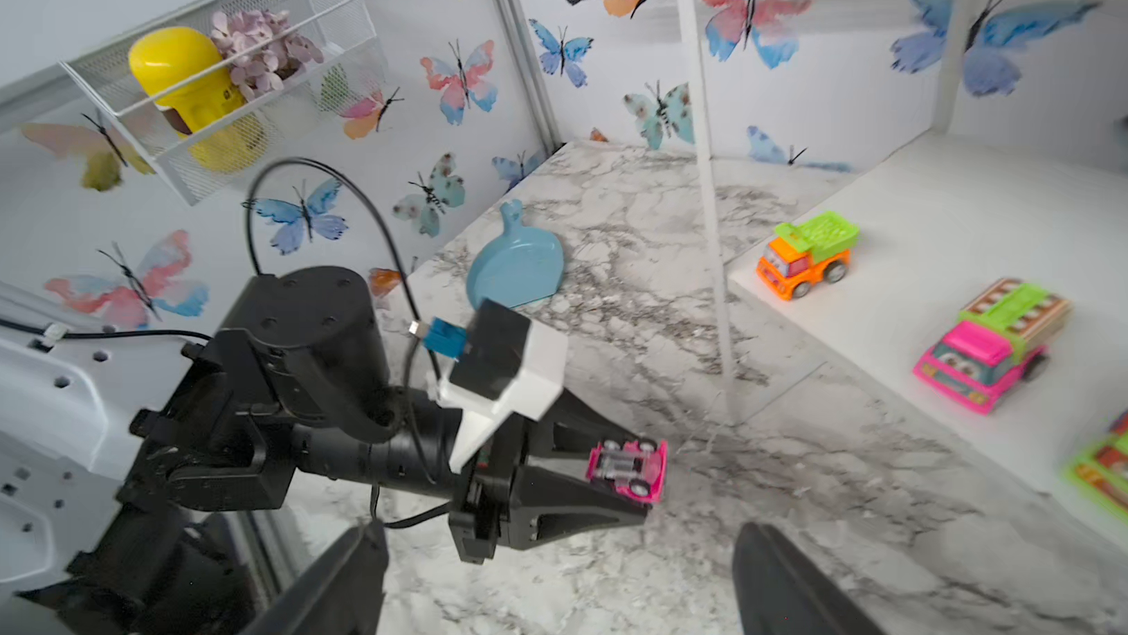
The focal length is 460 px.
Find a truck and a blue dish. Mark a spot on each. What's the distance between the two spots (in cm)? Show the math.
Truck: at (988, 353), depth ~ 19.0 cm
Blue dish: at (517, 264), depth ~ 67.1 cm
Difference across the image ~ 23.1 cm
Depth difference = 67.1 - 19.0 = 48.1 cm
Distance = sqrt(difference across the image**2 + depth difference**2) = sqrt(23.1**2 + 48.1**2) = 53.4 cm
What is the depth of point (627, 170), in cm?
76.0
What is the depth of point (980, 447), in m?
0.19
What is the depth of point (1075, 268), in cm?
23.5
